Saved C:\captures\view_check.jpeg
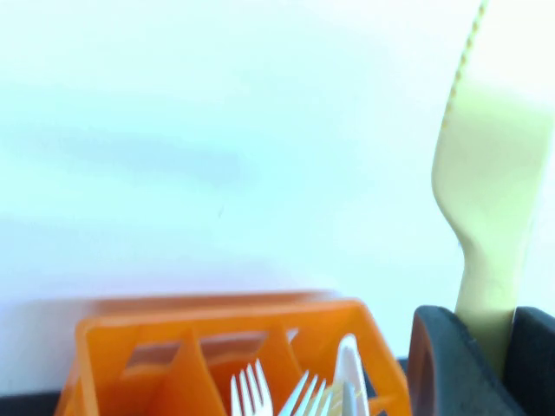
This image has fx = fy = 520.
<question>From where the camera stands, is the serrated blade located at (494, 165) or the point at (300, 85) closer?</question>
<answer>The serrated blade located at (494, 165)</answer>
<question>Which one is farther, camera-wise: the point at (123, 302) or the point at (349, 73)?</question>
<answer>The point at (123, 302)</answer>
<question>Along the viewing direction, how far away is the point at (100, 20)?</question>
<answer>~0.253 metres</answer>
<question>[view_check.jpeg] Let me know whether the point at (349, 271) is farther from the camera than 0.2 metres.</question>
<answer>Yes</answer>
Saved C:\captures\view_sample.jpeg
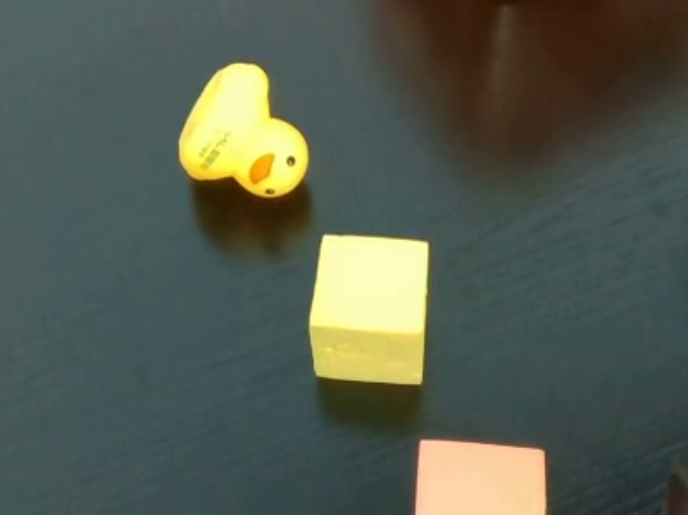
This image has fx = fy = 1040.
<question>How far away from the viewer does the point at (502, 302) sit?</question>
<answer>~0.387 metres</answer>
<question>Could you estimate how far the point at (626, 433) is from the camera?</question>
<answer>~0.354 metres</answer>
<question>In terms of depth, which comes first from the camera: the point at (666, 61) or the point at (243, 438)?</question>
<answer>The point at (243, 438)</answer>
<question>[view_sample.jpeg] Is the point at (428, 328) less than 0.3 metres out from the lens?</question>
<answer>No</answer>
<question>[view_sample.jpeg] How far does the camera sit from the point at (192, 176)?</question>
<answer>~0.428 metres</answer>
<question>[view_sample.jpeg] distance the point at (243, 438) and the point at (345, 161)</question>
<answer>~0.131 metres</answer>
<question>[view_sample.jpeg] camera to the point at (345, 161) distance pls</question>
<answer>~0.431 metres</answer>
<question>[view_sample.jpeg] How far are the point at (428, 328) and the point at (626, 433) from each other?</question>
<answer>~0.078 metres</answer>
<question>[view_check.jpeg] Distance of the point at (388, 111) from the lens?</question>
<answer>~0.343 metres</answer>
